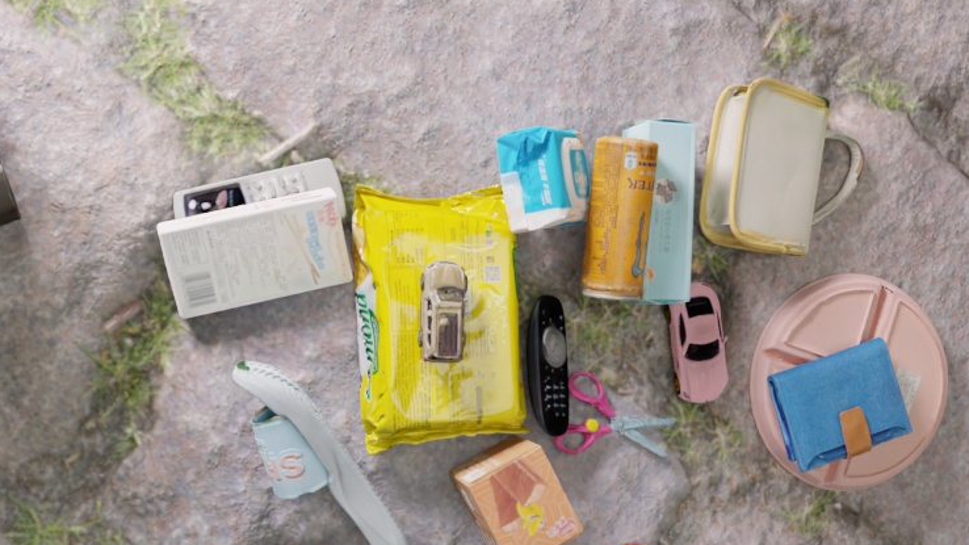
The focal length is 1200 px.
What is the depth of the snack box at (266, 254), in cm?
107.2
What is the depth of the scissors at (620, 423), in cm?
119.6
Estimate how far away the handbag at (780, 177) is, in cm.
121.4
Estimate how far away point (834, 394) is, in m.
1.199
